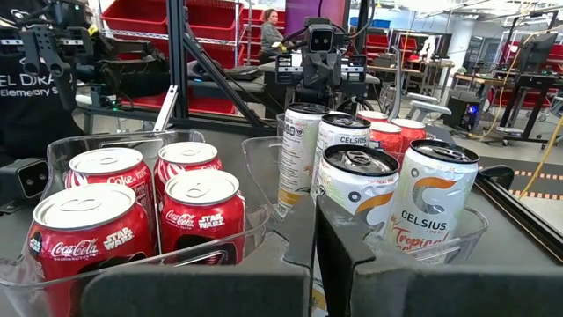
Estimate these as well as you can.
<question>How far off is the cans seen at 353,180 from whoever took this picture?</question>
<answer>19.4cm.</answer>
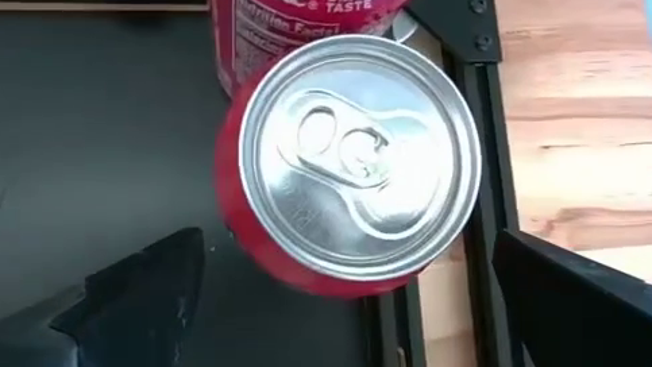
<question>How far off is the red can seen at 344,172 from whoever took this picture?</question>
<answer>10.0cm.</answer>
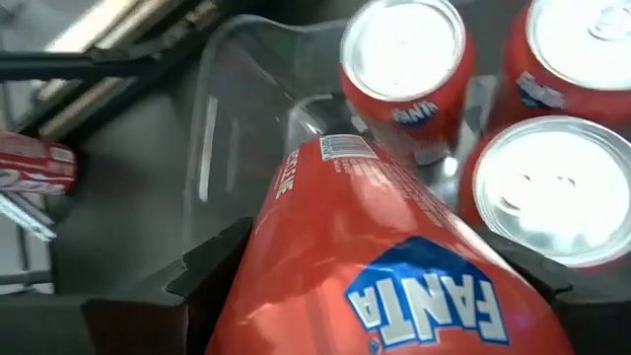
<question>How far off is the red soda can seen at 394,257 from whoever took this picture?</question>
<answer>5.5cm.</answer>
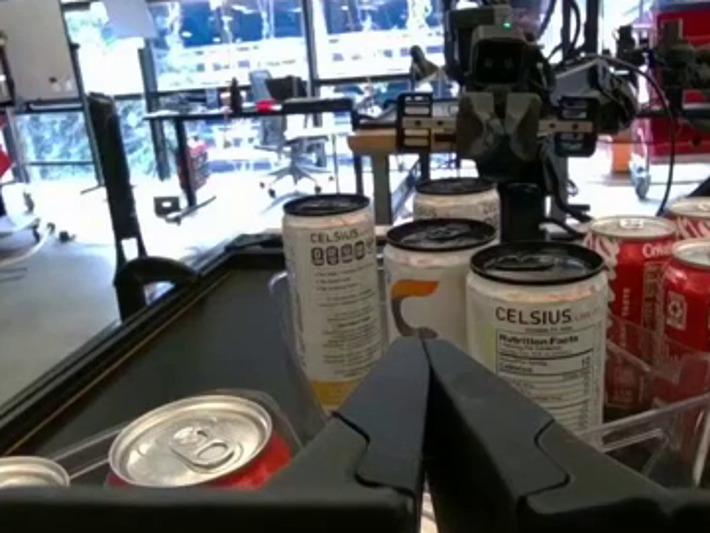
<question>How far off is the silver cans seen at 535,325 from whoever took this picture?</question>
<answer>27.9cm.</answer>
